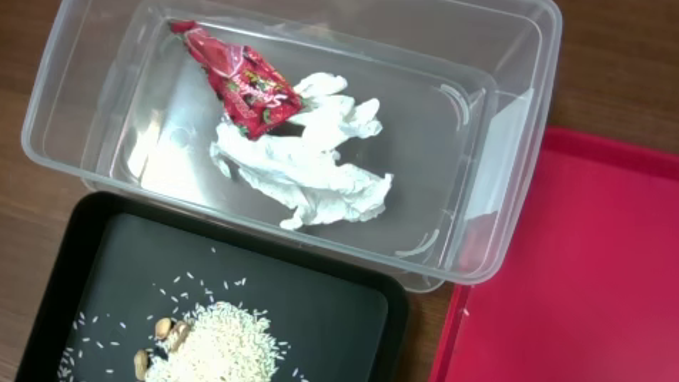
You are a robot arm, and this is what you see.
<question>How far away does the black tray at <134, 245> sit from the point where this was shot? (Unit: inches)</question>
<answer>15.5 inches</answer>
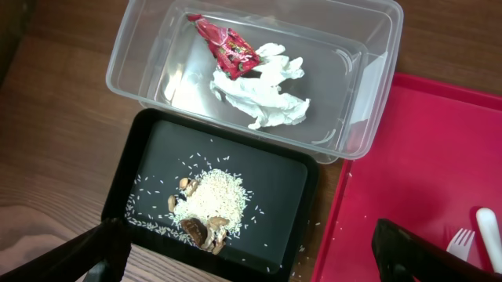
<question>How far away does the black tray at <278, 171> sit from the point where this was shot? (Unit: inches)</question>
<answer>14.7 inches</answer>
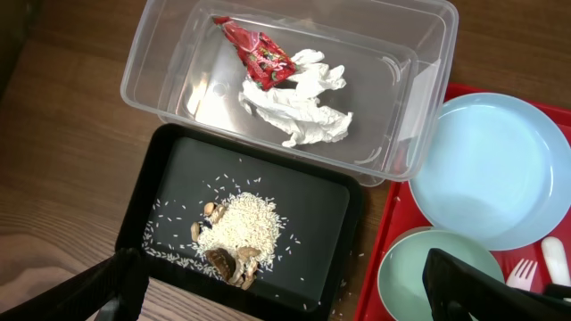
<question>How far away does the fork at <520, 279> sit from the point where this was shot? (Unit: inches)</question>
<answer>13.1 inches</answer>
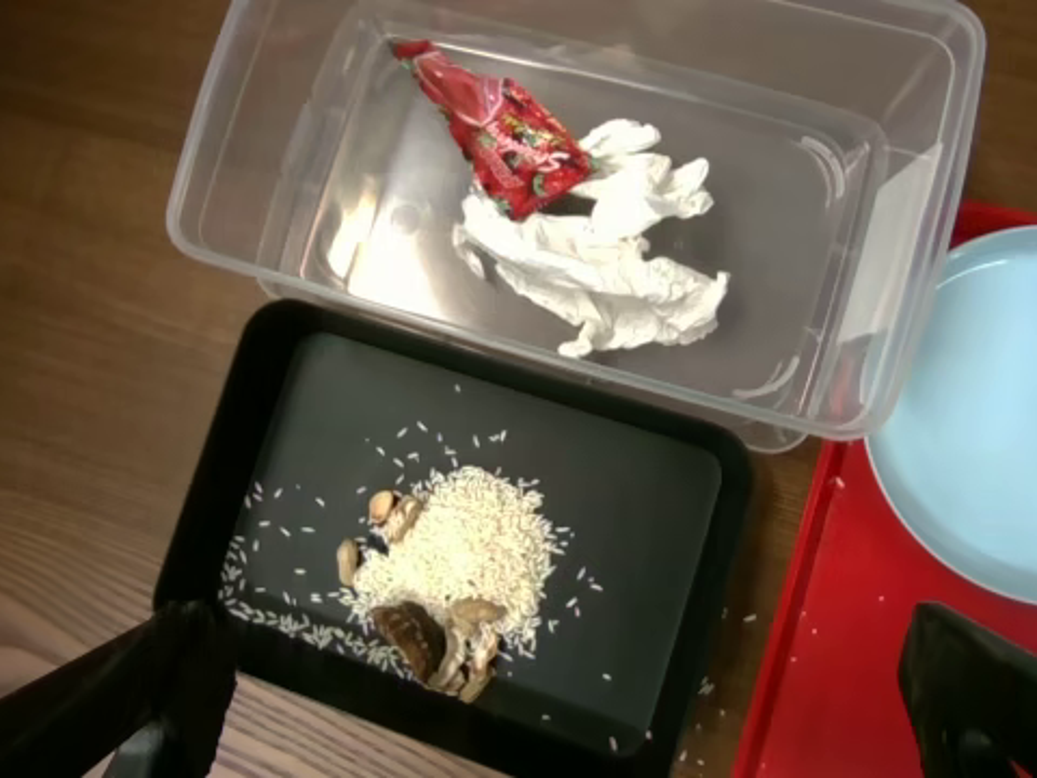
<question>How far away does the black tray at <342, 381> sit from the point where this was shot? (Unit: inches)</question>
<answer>15.4 inches</answer>
